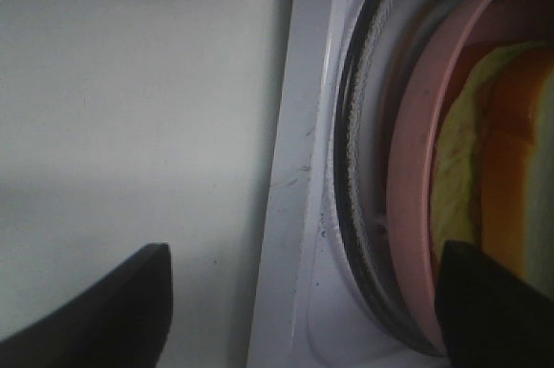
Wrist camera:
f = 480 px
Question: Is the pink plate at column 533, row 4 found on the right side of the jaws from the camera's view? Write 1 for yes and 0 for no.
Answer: 1

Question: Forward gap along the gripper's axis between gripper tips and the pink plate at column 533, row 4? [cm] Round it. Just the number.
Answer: 16

